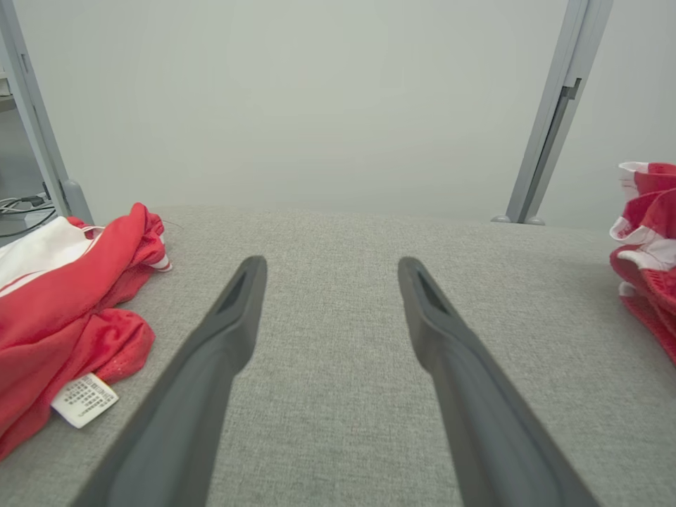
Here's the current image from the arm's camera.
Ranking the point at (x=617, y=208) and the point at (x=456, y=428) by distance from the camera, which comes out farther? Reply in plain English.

It's the point at (x=617, y=208).

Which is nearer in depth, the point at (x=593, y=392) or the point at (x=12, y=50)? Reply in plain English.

Going with the point at (x=593, y=392).

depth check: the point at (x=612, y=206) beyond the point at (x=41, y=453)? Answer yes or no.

yes

